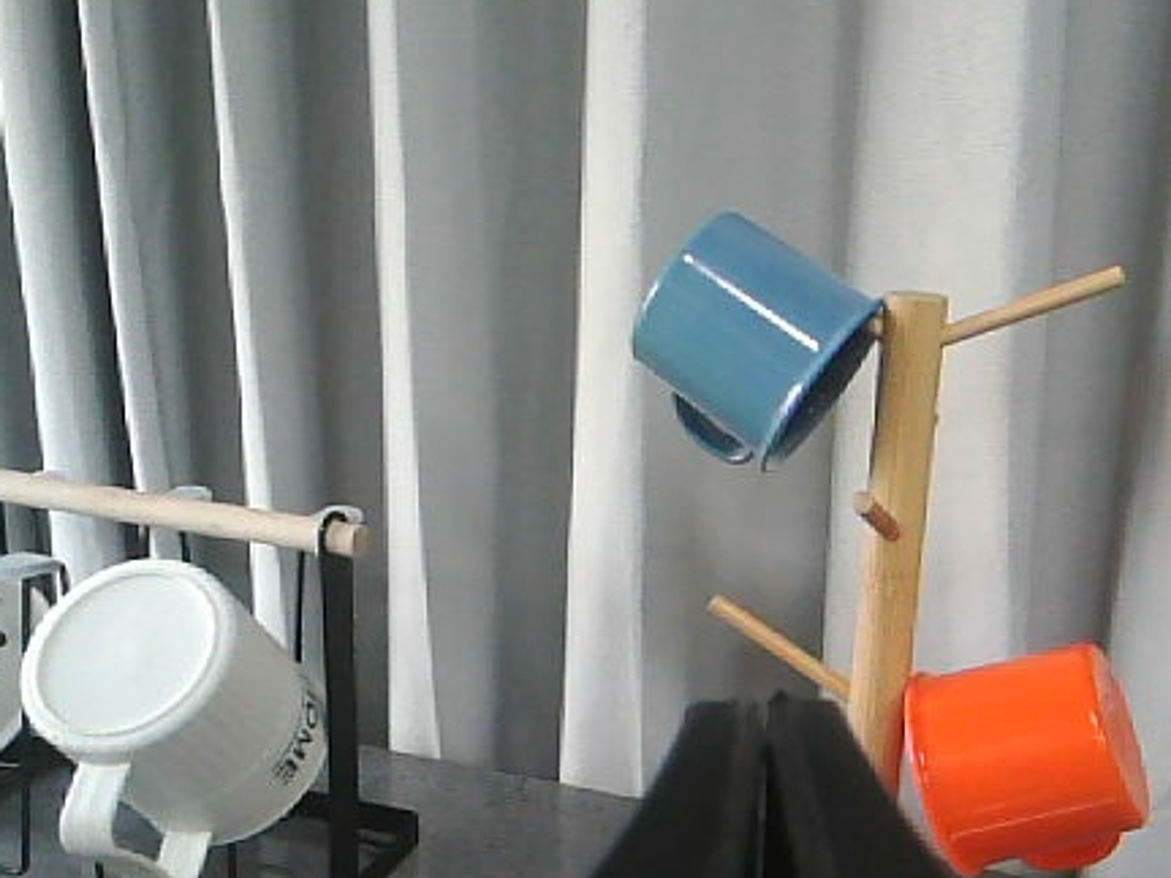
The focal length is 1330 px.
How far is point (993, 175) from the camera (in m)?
0.571
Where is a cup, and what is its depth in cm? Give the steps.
Pixel: (751, 330)
Edge pixels: (654, 289), (833, 401)
Size in pixels = sqrt((833 - 654)**2 + (401 - 289)**2) = 211 px
Physical size ~ 7.6 cm
Distance = focal length * physical size / size in pixels = 1330 * 7.6 / 211 = 47.9 cm
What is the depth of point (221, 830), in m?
0.524
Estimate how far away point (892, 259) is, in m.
0.619
